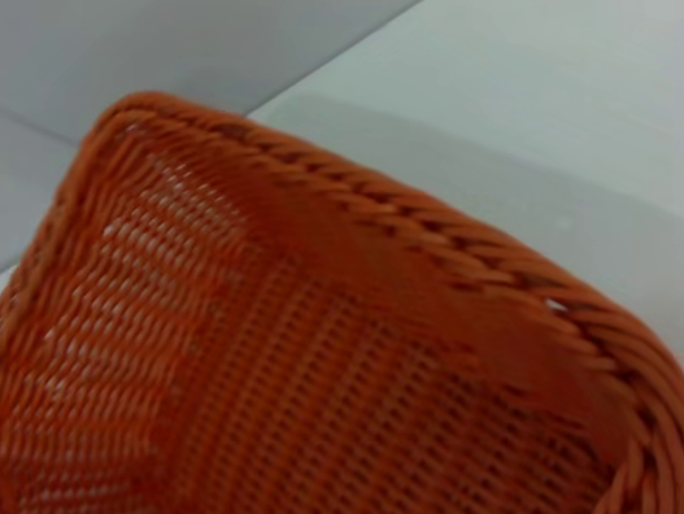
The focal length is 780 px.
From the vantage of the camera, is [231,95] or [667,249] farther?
[231,95]

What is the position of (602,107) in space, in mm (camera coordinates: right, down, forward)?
(122, -70, 367)

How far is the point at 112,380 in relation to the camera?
1.370 ft

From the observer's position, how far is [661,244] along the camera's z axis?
1.090 ft

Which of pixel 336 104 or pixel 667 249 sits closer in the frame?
pixel 667 249

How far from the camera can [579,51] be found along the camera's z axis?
0.38m

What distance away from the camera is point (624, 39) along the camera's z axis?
0.37m

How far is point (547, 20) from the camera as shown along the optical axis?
1.304ft

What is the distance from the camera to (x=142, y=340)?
42.7 cm

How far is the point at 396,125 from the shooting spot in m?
0.43

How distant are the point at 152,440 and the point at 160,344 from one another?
0.05 metres

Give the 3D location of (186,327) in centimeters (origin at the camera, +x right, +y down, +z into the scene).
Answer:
(-8.6, 3.9, 43.6)

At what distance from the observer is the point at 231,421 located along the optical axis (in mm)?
415

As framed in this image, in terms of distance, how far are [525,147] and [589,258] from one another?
0.07m

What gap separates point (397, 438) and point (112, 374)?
6.19 inches

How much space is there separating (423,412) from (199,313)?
0.14 m

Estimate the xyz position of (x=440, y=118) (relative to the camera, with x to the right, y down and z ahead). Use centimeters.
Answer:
(5.2, -7.3, 41.5)

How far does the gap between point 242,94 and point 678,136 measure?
0.25 meters

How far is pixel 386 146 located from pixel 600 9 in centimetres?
12.6

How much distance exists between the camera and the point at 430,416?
36.2cm
